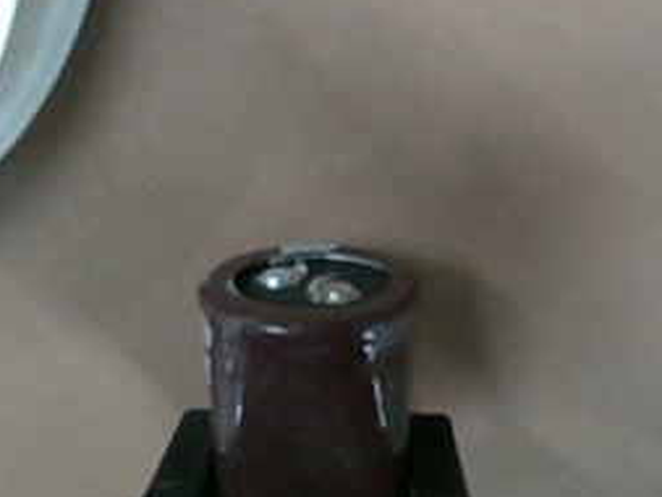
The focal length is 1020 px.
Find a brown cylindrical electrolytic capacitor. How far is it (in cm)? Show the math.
Location: (310, 320)
Edges: (221, 490), (406, 490)
Size in the image = 406 − 221 = 185 px
True size ≈ 2.5 cm
Depth = focal length × true size ÷ size in the image = 1020 × 2.5 ÷ 185 = 13.8 cm
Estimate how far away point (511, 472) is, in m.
0.167
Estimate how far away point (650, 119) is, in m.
0.148
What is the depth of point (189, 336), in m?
0.174
